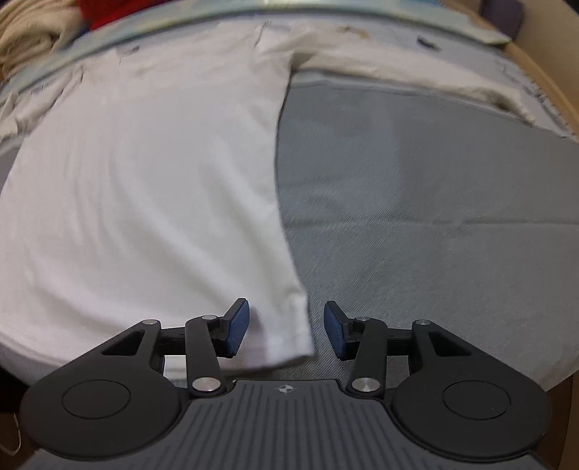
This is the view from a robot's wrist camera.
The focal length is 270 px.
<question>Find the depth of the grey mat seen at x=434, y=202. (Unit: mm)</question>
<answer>Approximately 204 mm</answer>
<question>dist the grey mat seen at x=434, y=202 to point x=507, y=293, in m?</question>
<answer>Approximately 0.103 m</answer>
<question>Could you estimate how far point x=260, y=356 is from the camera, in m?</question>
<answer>Approximately 0.154 m</answer>
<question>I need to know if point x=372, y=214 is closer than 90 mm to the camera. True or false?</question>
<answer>False</answer>
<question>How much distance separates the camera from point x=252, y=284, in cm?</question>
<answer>Approximately 17.3 cm</answer>
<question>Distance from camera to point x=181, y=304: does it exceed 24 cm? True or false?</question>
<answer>False</answer>
